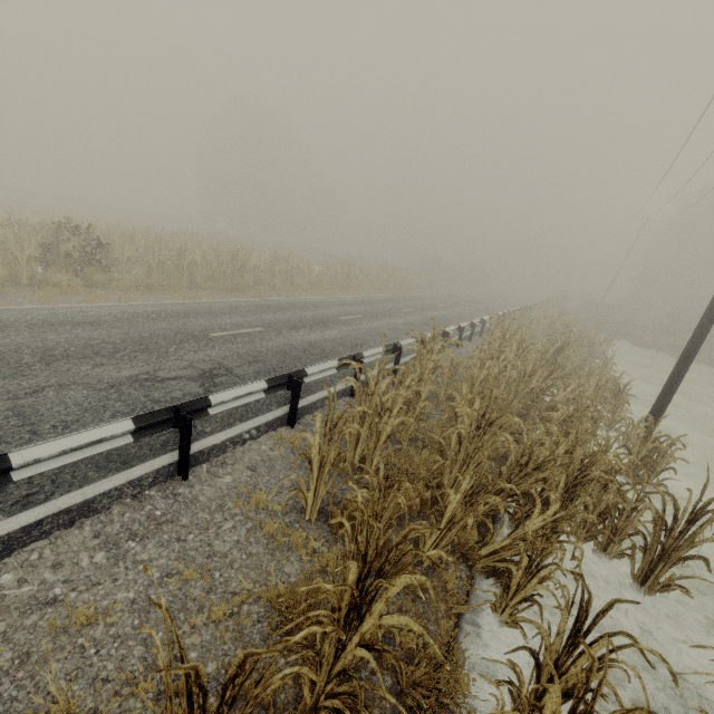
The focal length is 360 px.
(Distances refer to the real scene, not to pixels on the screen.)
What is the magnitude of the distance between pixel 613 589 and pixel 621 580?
0.34 meters

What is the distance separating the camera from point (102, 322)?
27.4ft

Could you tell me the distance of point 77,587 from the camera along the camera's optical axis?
3061 millimetres

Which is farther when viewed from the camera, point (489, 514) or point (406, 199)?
point (406, 199)

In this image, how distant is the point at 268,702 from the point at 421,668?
3.85 feet

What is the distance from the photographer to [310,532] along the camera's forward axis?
413cm

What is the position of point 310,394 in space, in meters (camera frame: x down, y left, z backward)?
(0.76, 0.94, -7.23)

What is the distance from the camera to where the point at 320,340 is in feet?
34.8

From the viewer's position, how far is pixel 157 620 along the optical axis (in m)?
2.95

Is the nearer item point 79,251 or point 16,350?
point 16,350

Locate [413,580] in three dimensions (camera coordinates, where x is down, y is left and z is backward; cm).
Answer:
(121, -30, -193)

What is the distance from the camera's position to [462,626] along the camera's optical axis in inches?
146

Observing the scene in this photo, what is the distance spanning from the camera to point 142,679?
2492 mm

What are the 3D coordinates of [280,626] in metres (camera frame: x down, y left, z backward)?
(2.24, 0.63, -2.96)

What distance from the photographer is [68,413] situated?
16.1ft

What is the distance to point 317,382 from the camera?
7.85 m

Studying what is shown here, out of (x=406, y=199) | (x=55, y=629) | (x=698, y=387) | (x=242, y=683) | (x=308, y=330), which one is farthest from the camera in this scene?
(x=406, y=199)

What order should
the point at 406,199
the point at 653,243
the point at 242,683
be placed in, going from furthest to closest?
the point at 406,199, the point at 653,243, the point at 242,683

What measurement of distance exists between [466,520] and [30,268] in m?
13.7

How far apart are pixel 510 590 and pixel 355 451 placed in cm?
253

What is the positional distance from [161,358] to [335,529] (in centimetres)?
507

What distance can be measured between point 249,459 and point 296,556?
173 centimetres

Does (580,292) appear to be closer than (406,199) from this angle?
Yes
